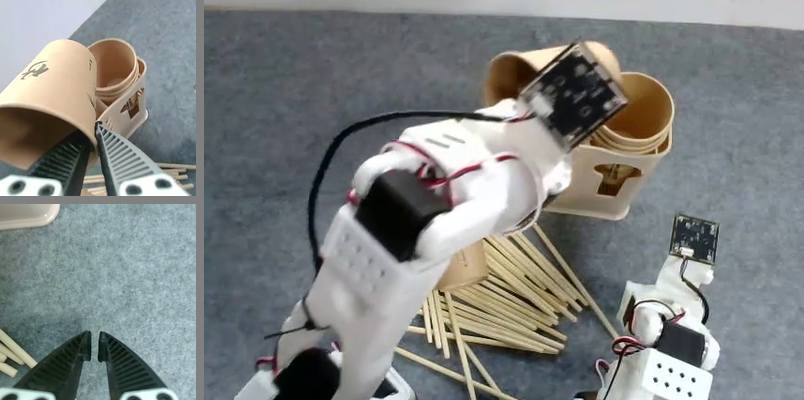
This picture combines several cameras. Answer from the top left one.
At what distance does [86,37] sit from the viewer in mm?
523

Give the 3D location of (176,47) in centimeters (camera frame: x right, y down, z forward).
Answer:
(18.0, -11.7, 42.2)

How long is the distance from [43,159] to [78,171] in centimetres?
1.9

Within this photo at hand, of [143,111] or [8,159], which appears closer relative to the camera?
[8,159]

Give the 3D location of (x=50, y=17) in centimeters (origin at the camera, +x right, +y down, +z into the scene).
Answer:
(-11.8, -20.2, 46.6)

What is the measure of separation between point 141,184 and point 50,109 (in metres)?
0.056

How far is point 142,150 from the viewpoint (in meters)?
0.339

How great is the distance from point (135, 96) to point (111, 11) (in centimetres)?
37.2

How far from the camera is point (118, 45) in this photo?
23.5 centimetres

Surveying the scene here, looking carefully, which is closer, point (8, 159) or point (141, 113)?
point (8, 159)

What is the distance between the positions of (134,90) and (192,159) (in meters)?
0.173

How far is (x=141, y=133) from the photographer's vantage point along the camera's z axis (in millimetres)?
353

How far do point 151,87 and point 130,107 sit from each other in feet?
0.443

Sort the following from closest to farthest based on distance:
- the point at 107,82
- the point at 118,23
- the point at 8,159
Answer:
the point at 8,159 < the point at 107,82 < the point at 118,23

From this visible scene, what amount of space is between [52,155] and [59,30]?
1.528 feet

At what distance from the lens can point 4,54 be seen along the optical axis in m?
0.430

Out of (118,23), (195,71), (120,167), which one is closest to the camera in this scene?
(120,167)

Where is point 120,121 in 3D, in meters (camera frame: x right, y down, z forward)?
(0.035, 0.036, 0.279)

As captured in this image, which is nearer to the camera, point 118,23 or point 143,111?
point 143,111

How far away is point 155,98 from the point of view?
37.8 cm

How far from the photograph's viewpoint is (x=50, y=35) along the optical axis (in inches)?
19.31

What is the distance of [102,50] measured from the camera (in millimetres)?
250

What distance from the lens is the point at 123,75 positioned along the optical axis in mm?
276
